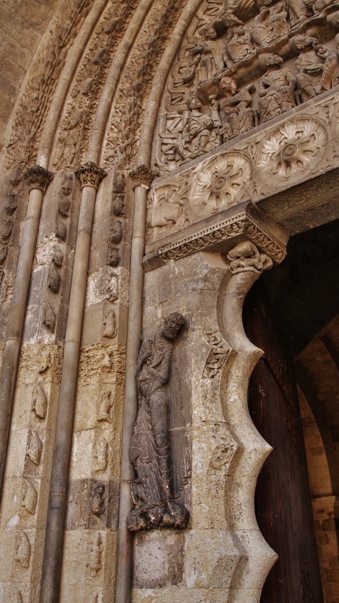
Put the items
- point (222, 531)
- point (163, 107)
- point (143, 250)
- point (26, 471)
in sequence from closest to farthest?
1. point (222, 531)
2. point (26, 471)
3. point (143, 250)
4. point (163, 107)

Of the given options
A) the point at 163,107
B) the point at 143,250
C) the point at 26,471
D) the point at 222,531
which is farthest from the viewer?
the point at 163,107

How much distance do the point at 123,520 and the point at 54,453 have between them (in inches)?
30.2

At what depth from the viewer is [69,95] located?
20.5 feet

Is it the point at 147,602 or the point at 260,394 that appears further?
the point at 260,394

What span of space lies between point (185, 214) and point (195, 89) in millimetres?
1679

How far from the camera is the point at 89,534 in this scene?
4.03 metres

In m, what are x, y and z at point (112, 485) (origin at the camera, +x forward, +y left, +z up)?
(4.22, 0.43, -1.39)

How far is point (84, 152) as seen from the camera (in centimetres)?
588

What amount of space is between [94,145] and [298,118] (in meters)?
2.19

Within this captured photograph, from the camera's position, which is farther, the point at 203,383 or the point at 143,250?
the point at 143,250

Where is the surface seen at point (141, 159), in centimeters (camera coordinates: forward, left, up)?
(565, 28, 144)

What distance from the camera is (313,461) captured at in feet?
33.3

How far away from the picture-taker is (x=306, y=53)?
5.11m

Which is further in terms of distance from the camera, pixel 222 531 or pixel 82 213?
pixel 82 213

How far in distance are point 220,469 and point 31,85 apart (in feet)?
15.9

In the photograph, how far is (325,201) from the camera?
446 cm

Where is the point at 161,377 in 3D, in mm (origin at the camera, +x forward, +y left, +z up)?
(4281, 65, -586)

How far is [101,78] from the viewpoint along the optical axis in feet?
20.4

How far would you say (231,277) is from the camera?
465 cm

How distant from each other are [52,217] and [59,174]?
58 centimetres

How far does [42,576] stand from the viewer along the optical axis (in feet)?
13.1

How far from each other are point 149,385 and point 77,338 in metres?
0.84
